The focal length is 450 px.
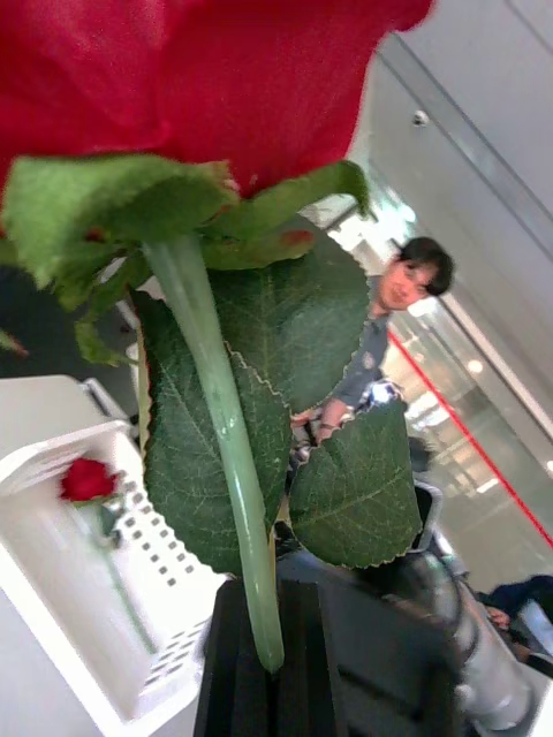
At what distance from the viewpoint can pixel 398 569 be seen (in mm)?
282

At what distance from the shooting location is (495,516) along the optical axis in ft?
18.070

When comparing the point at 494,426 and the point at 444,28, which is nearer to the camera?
the point at 444,28

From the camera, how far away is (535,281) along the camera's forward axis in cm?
350.8

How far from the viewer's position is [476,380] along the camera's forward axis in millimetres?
5341

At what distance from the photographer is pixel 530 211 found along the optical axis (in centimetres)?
300.2

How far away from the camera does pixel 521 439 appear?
5.201m

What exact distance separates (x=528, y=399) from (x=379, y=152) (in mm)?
3117

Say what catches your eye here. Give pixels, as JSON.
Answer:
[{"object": "red flower", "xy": [173, 69]}]

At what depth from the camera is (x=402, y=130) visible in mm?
3733

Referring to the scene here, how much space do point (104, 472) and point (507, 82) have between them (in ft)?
9.585

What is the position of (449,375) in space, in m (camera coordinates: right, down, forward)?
(2.198, 0.090, 5.640)

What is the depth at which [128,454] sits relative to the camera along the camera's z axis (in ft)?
2.559

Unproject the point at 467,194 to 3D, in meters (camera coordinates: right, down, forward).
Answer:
(1.522, -1.381, 3.537)

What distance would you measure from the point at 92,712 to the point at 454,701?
50.4cm

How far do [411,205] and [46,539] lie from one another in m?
4.673

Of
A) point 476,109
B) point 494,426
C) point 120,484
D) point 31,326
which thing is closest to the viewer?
point 120,484

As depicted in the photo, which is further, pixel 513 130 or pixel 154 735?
pixel 513 130
